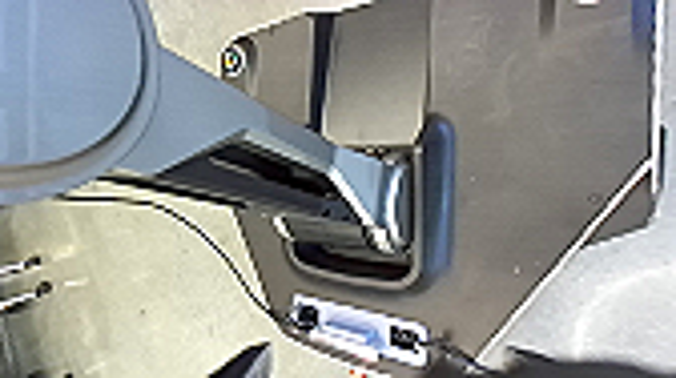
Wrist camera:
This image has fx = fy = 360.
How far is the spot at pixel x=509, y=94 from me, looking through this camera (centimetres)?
I'd estimate 41.6 cm.
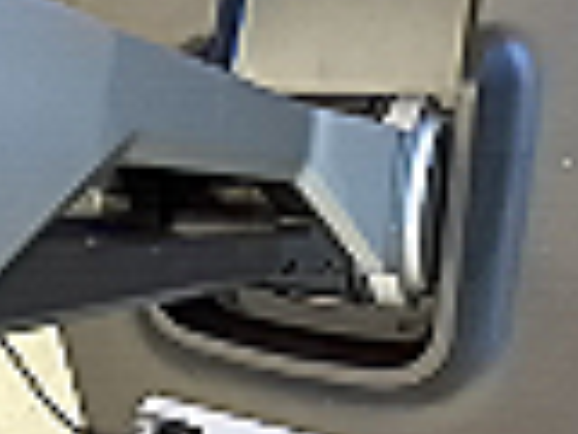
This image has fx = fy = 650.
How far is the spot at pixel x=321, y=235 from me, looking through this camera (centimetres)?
I'd estimate 32.8 cm.
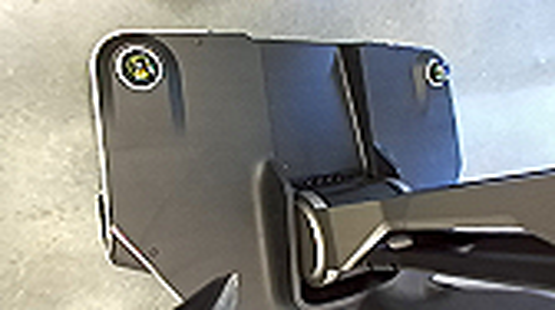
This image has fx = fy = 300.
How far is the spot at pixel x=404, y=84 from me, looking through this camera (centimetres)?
I'd estimate 57.4 cm.
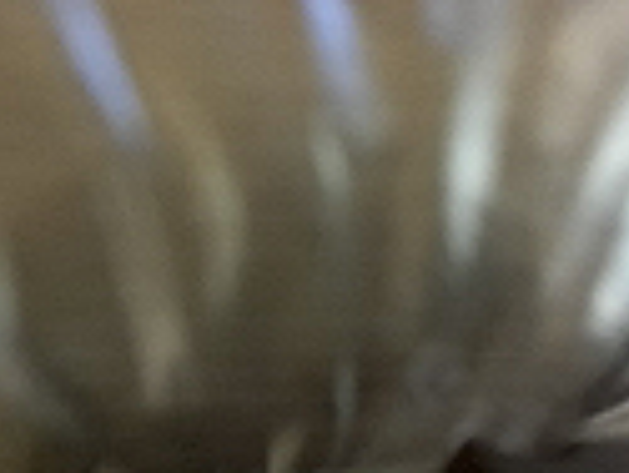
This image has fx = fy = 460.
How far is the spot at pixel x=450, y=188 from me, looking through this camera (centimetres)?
I'd estimate 8.1 cm.
